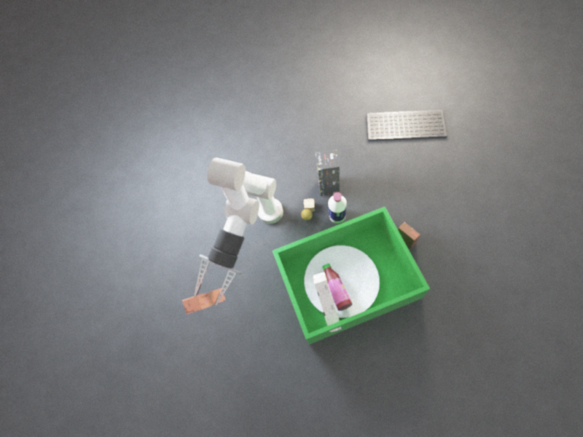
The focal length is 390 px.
Q1. Looking at this photo, what's the depth of the plate located at (350,274), in m?
A1. ~1.34 meters.

Q2. Looking at this photo, what's the depth of the point at (385,217), in m?
A2. ~1.30 meters.

Q3. Looking at this photo, what's the depth of the box located at (201,301), in m?
A3. ~1.00 meters.

Q4. Looking at this photo, what's the depth of the bottle located at (337,288), in m?
A4. ~1.27 meters.

Q5. Looking at this photo, what's the depth of the point at (95,111), in m?
A5. ~1.80 meters.

Q6. Looking at this photo, what's the depth of the point at (318,311), in m?
A6. ~1.30 meters.

